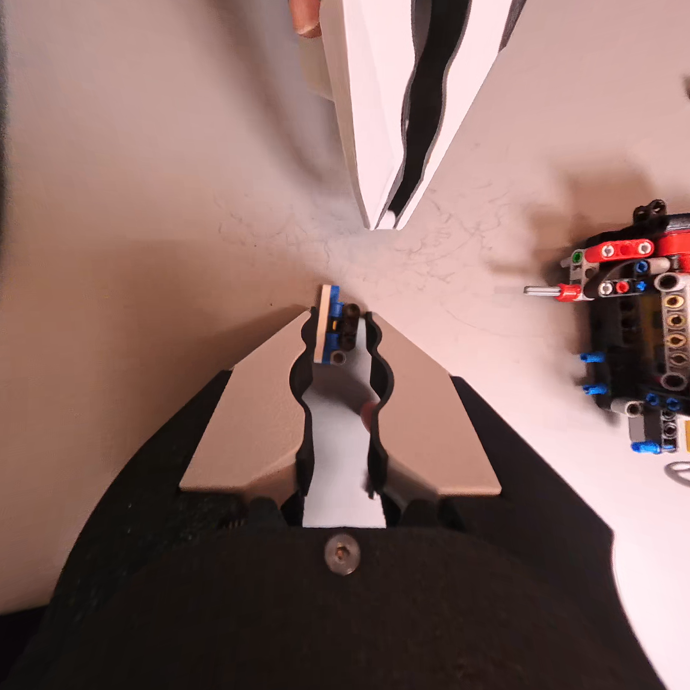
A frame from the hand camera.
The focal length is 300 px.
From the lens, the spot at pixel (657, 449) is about 14cm away.
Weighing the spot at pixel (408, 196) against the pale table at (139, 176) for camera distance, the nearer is the spot at pixel (408, 196).
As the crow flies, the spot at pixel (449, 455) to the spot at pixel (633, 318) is 13cm.
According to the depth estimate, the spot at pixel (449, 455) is 7cm from the camera.
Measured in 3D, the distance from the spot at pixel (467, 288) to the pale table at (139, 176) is 18cm.
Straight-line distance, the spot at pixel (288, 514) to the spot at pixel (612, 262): 19cm.
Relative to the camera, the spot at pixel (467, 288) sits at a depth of 16cm.
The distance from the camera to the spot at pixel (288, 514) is 16cm.
